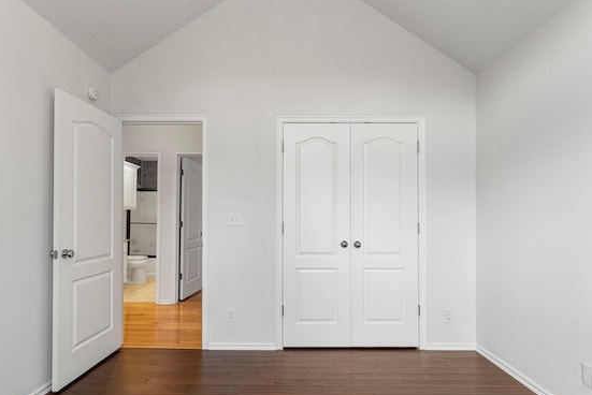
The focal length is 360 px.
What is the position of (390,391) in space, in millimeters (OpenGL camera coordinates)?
(642, -1320, -2405)

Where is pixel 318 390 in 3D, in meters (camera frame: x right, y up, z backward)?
(0.15, -1.32, -2.40)

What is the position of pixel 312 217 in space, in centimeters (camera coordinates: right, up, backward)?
(14, -18, -321)

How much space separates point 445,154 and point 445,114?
0.36 metres

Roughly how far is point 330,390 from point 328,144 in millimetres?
1979

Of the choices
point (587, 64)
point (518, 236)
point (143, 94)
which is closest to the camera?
point (587, 64)

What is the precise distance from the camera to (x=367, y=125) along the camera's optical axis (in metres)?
3.25

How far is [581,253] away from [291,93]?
94.3 inches

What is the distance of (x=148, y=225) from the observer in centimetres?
698

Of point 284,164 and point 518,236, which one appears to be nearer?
point 518,236

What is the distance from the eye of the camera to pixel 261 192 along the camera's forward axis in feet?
10.5

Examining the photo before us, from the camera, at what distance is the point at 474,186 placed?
3250 millimetres

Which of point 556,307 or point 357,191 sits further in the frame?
point 357,191

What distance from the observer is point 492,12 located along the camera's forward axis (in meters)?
2.59

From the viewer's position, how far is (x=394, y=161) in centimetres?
324

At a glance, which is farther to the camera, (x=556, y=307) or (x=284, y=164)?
(x=284, y=164)

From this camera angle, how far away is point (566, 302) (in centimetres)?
220

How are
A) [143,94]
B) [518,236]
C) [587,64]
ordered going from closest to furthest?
[587,64] < [518,236] < [143,94]

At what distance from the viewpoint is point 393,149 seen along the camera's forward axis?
3246mm

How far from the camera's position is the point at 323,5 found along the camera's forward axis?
328 cm

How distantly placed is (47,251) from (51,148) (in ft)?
2.34

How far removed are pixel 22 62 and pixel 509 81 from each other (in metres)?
3.39

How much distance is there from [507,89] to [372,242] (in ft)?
5.26
